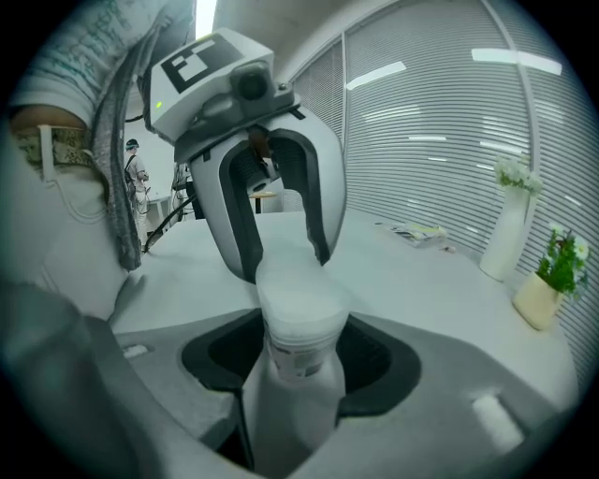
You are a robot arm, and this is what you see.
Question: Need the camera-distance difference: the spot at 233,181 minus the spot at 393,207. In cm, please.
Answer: -62.3 cm

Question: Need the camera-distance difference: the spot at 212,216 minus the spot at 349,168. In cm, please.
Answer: -85.4 cm

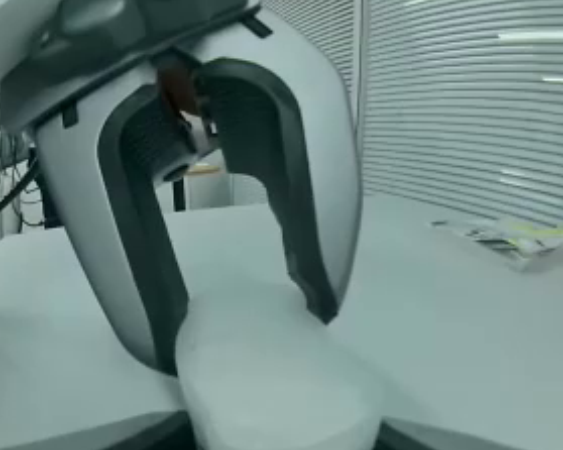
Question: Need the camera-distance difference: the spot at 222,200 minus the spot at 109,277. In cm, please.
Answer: 209.1 cm

